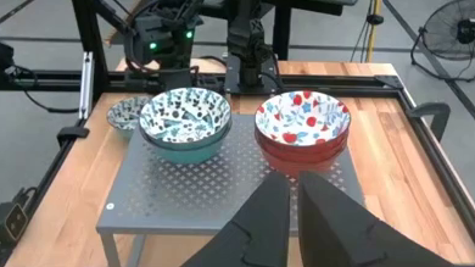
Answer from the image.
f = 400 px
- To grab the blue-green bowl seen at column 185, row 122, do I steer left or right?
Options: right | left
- left
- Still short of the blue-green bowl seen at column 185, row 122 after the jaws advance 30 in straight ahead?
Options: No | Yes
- No
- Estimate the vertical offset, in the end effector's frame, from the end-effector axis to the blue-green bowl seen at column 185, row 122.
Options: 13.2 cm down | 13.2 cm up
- 13.2 cm down
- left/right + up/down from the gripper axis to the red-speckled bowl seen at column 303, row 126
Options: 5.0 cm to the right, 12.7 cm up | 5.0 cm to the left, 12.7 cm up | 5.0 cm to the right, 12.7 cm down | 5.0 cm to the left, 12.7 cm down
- 5.0 cm to the right, 12.7 cm down
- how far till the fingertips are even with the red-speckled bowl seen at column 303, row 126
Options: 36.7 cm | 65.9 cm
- 36.7 cm
